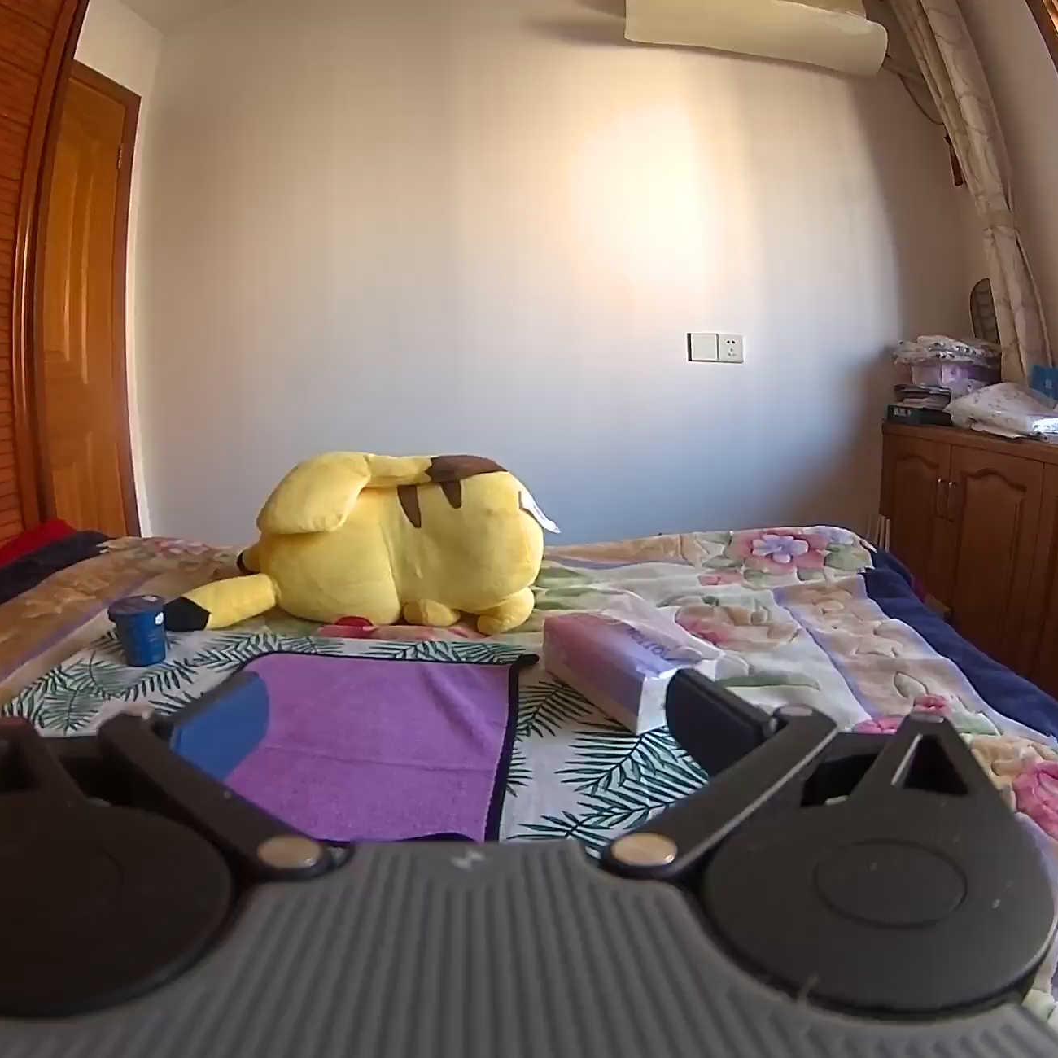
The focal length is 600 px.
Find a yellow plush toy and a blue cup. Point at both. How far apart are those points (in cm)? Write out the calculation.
Yellow plush toy: pixel (378, 538), depth: about 76.2 cm
Blue cup: pixel (139, 615), depth: about 57.3 cm
Gap across the image: about 25.2 cm
Depth gap = 76.2 - 57.3 = 18.9 cm
Total distance = sqrt(gap across the image^2 + depth gap^2) = sqrt(25.2^2 + 18.9^2) = 31.5 cm
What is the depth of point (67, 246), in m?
1.423
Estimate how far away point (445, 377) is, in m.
1.736
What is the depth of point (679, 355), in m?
1.624
